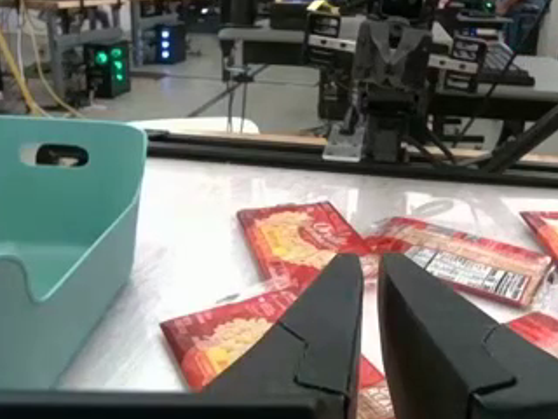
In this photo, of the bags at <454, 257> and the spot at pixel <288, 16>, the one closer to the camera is the bags at <454, 257>.
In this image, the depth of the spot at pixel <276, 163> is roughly 76.1 cm.
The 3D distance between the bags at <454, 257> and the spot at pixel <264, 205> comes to 22.7 cm.
